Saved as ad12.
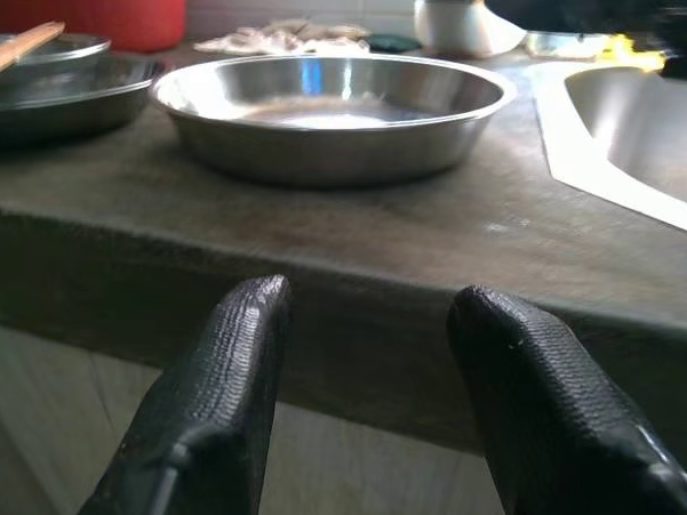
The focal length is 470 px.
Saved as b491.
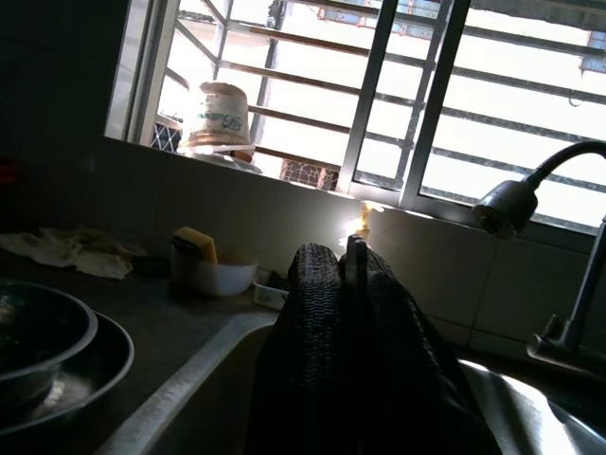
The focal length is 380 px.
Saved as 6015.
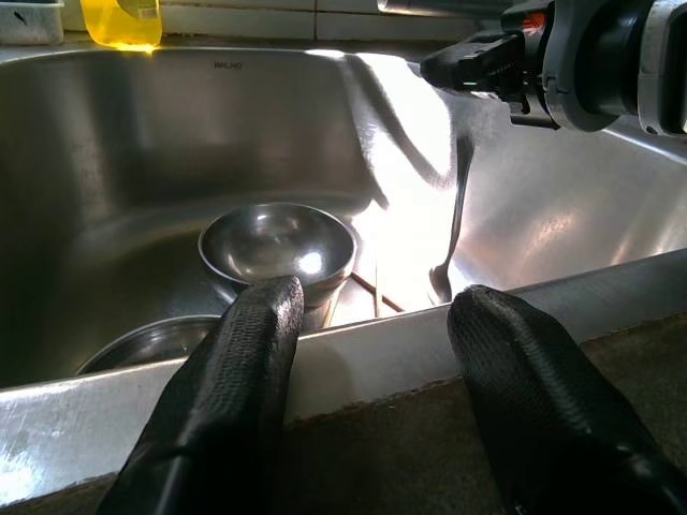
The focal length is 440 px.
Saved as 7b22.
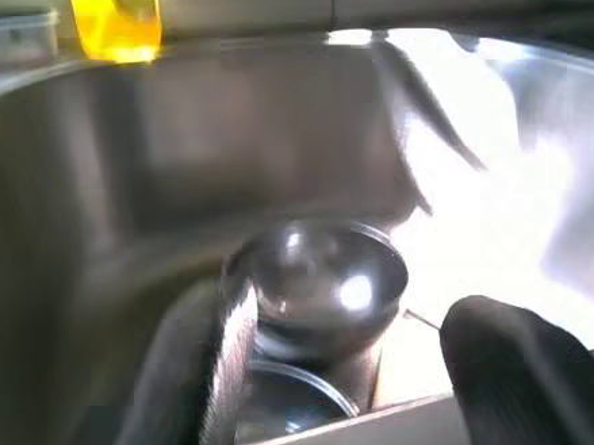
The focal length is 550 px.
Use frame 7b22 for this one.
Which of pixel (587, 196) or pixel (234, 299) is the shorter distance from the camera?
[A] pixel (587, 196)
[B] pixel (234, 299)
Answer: [B] pixel (234, 299)
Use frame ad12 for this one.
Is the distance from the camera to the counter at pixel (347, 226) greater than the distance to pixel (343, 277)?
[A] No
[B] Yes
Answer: [B] Yes
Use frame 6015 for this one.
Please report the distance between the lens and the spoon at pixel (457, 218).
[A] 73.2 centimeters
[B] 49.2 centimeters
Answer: [B] 49.2 centimeters
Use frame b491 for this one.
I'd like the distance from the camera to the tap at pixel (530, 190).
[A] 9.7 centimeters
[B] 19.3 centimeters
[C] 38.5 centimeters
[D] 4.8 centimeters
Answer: [C] 38.5 centimeters
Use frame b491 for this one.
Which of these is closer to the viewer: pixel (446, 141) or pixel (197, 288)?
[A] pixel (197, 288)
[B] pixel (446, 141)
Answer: [A] pixel (197, 288)
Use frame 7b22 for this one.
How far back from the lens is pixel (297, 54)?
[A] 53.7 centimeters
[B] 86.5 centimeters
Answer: [A] 53.7 centimeters
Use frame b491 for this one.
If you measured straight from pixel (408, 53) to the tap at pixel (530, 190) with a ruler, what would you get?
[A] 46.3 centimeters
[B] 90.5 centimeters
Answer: [A] 46.3 centimeters
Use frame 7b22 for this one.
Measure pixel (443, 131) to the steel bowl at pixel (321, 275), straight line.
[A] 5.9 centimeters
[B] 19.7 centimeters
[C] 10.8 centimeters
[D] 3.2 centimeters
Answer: [B] 19.7 centimeters
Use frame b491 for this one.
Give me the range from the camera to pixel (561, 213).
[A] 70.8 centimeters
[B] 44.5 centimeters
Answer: [A] 70.8 centimeters
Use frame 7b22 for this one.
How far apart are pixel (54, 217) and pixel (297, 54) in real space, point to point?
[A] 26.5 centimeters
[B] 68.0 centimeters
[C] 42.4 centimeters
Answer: [A] 26.5 centimeters
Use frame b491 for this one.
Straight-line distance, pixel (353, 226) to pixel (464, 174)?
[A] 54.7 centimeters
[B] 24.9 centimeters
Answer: [B] 24.9 centimeters
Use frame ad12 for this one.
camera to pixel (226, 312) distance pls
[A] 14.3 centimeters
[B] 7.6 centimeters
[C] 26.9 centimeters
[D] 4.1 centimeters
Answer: [B] 7.6 centimeters
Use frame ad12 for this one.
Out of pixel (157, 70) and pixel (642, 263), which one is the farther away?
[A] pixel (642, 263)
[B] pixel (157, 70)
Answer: [B] pixel (157, 70)
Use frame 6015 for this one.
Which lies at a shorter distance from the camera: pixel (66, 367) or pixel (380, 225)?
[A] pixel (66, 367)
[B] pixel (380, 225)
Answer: [A] pixel (66, 367)
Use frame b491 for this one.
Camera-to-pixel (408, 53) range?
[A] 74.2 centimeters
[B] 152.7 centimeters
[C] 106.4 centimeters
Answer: [A] 74.2 centimeters
